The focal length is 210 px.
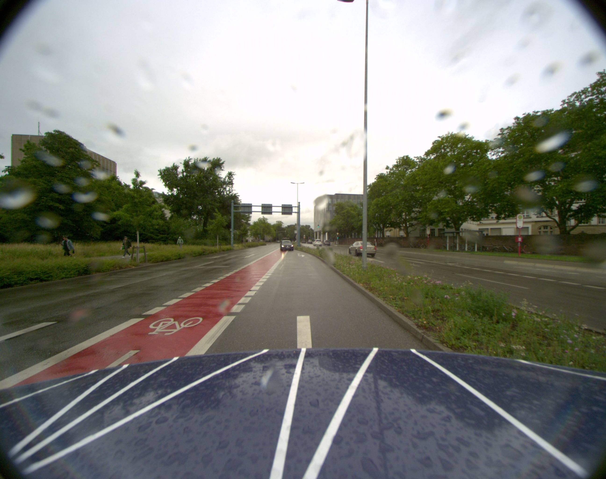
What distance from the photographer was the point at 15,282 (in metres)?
7.24

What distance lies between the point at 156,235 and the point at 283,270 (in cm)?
2931

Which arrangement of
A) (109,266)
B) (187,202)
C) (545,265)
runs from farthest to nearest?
(187,202) > (545,265) > (109,266)

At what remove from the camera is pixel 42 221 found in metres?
18.3

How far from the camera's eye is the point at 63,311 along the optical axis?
5291 mm

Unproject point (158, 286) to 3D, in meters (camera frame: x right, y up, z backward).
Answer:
(-5.66, -1.72, -8.26)

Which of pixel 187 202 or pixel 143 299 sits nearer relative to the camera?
pixel 143 299

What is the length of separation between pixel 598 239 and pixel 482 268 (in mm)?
20071

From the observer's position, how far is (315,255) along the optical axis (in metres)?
20.0

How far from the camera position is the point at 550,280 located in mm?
9591

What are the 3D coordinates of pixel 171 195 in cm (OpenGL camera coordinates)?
(-2381, 825, -3814)

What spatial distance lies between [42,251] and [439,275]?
968 inches

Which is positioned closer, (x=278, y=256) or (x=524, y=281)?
(x=524, y=281)

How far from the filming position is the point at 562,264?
13629mm

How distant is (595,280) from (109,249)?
32.0 metres

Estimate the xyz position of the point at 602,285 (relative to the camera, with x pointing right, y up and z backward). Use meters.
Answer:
(12.01, -1.77, -8.57)

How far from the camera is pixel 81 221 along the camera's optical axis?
2022 cm

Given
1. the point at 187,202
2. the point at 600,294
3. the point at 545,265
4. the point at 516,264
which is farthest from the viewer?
the point at 187,202

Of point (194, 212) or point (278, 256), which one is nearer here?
point (278, 256)

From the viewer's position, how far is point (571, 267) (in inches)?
486

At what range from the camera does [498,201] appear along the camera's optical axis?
26691mm

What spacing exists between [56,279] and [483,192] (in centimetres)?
3539

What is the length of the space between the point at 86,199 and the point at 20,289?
18512 millimetres
